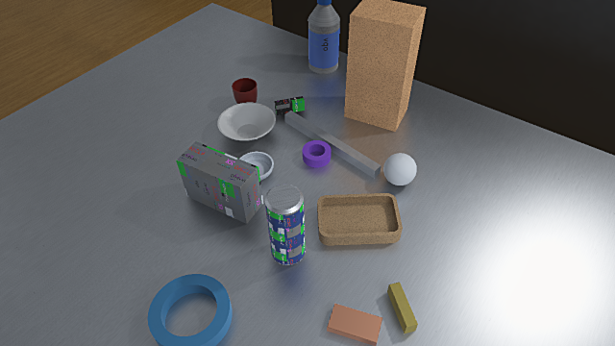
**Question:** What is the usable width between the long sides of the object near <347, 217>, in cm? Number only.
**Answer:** 7.3

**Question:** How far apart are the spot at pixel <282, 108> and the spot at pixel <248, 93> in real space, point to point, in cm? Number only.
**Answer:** 7.4

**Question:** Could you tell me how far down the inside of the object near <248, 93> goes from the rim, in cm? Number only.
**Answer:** 4.5

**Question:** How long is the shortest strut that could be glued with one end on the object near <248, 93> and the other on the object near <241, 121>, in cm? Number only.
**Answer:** 0.9

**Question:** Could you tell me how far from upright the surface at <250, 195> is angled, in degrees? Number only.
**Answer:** 0

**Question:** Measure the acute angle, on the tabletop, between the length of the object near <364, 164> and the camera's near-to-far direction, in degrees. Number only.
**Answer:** 46

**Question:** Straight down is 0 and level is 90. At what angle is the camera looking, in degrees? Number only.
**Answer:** 43

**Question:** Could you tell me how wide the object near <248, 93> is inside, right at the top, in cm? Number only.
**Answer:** 4.7

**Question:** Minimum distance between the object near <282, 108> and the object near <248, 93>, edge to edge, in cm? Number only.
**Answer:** 4.1

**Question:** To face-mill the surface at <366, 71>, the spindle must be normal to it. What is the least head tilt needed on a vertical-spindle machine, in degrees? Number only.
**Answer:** 90

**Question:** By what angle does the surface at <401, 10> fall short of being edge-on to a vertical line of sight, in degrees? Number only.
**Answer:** 90

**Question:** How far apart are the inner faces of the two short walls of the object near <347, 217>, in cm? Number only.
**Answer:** 11.9

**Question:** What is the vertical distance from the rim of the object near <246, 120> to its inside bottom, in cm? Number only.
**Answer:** 2.7

